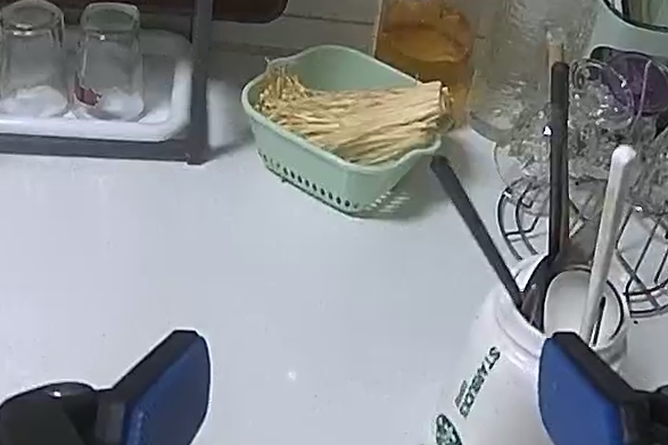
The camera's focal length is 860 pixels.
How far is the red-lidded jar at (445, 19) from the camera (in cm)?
72.5
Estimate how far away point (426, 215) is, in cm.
66.9
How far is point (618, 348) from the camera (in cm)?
43.1
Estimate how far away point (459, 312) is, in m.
0.59
